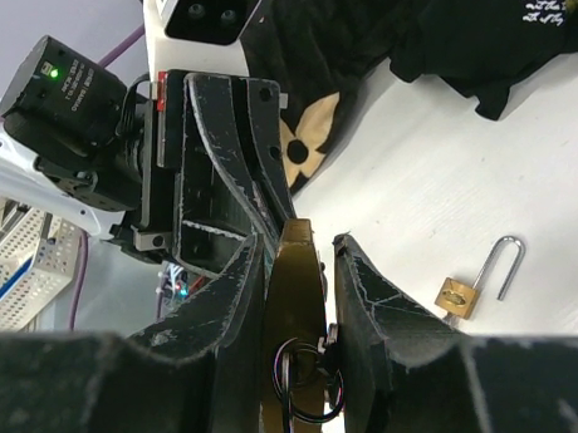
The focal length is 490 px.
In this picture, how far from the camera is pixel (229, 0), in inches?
9
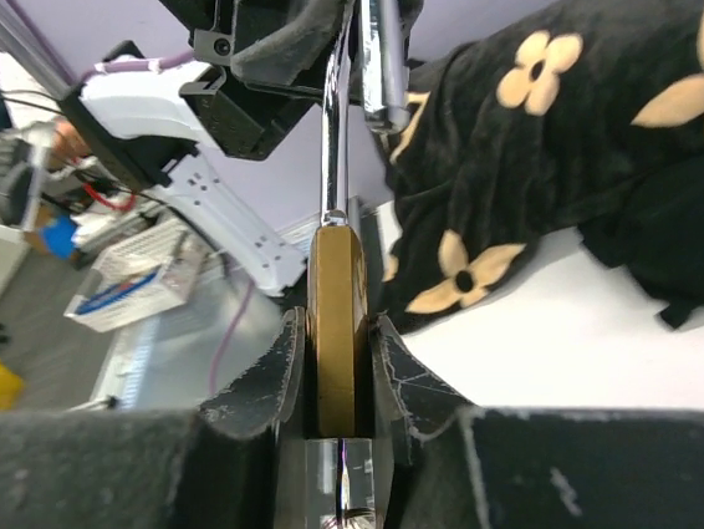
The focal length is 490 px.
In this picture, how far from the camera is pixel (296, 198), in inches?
37
